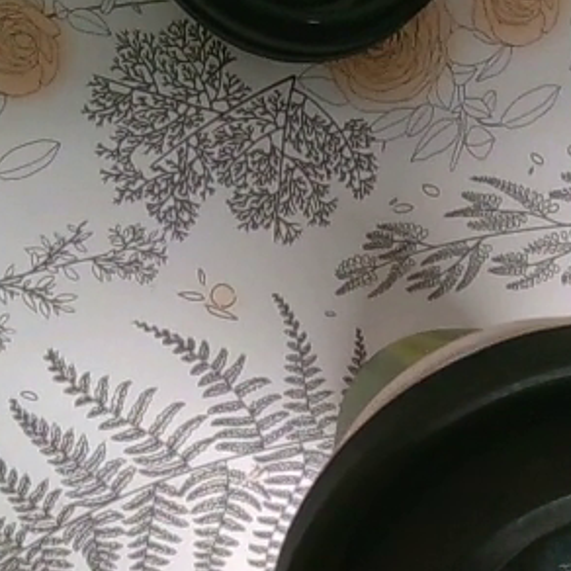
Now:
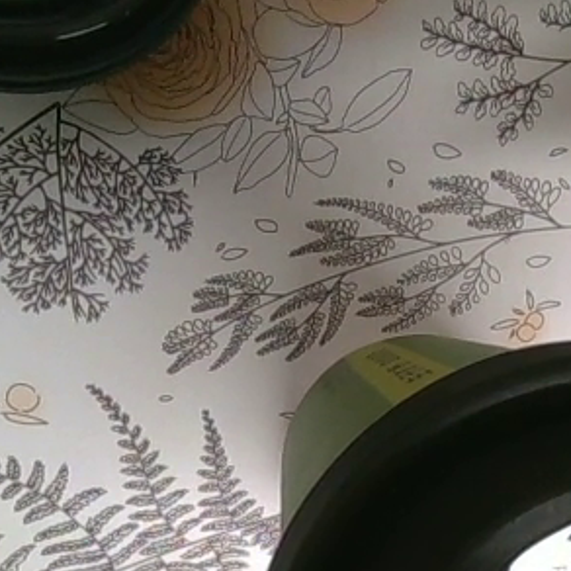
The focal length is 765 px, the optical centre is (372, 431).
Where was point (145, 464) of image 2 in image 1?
[304, 364]
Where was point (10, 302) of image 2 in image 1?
[230, 220]
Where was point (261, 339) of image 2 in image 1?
[411, 278]
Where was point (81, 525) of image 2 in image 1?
[245, 405]
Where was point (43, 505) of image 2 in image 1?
[221, 384]
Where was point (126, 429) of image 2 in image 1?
[295, 333]
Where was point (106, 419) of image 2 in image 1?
[281, 323]
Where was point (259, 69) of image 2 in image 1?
[445, 70]
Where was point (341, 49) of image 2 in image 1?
[509, 64]
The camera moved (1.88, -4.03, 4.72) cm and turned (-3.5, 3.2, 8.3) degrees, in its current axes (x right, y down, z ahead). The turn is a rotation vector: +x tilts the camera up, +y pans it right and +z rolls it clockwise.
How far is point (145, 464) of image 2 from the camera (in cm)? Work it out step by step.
In image 1: (304, 364)
Lens distortion: small
Corrected for the turn = (304, 364) rotated by (3.5, -3.2, -8.3) degrees = (248, 330)
Disparity in y = 330 - 464 = -134 px
Pixels from centre = 330 - 431 = -101 px
Depth = (focal length * move down - pixels from centre * move ahead) / disparity = (765 * (-4.03) - (-101) * 4.72) / (-134) = (-3082.95 - (-476.72)) / (-134) = -2606.23 / (-134) = 19.4 cm
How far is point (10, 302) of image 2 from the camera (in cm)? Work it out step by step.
In image 1: (230, 220)
Lens distortion: small
Corrected for the turn = (230, 220) rotated by (3.5, -3.2, -8.3) degrees = (149, 193)
Disparity in x = 149 - 10 = 139 px
Pixels from centre = 149 - 372 = -223 px
Depth = (focal length * move right - pixels from centre * move ahead) / disparity = (765 * 1.88 - (-223) * 4.72) / 139 = (1438.2 - (-1052.56)) / 139 = 2490.76 / 139 = 17.9 cm
